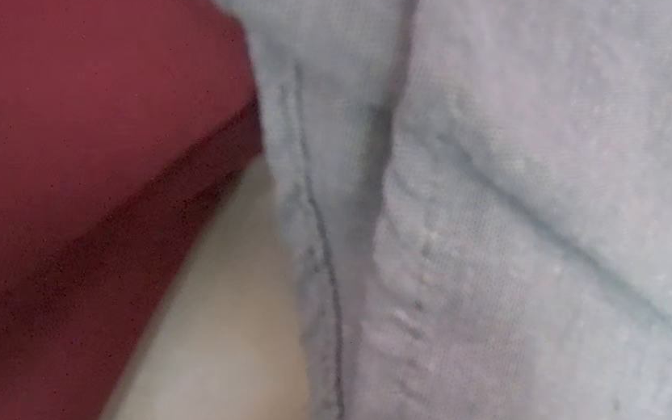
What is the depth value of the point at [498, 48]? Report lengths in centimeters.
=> 7.5
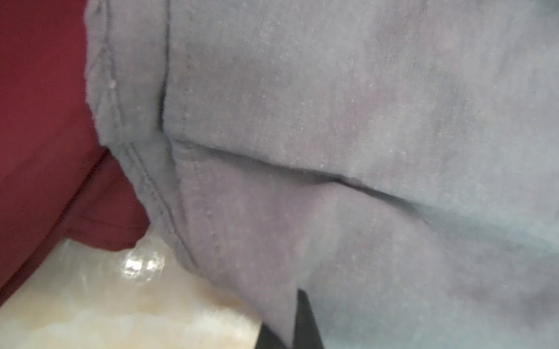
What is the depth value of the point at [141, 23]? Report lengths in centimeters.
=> 8.6
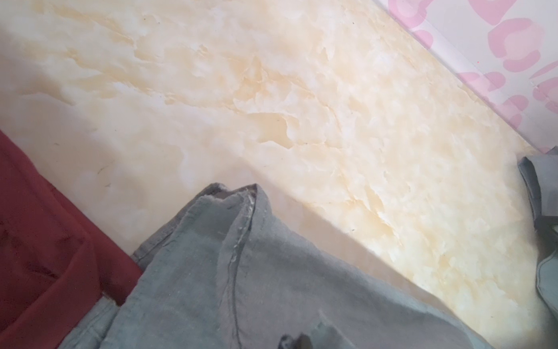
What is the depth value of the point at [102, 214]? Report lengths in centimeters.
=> 16.8
